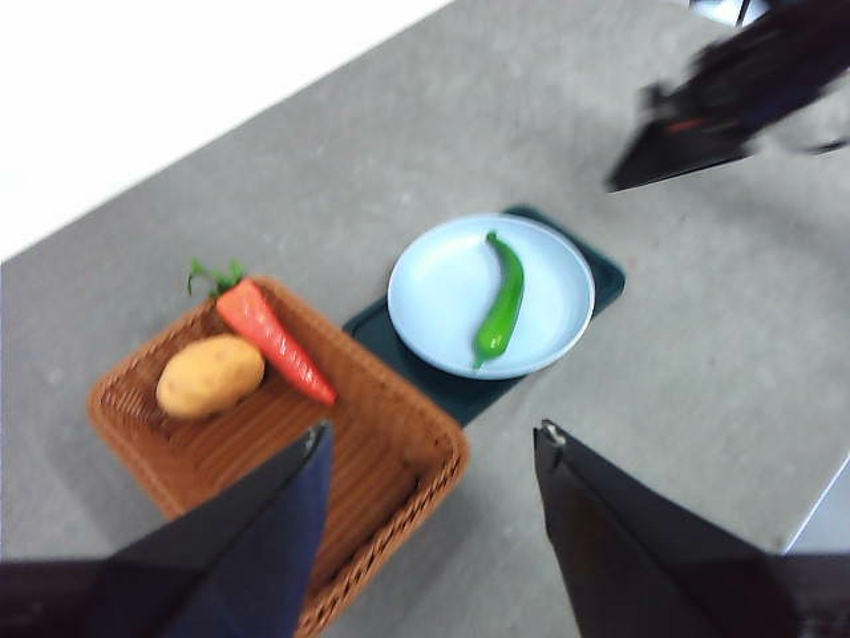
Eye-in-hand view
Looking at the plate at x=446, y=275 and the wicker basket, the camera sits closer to the wicker basket.
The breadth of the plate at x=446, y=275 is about 0.205 m.
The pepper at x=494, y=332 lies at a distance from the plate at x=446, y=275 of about 0.101 m.
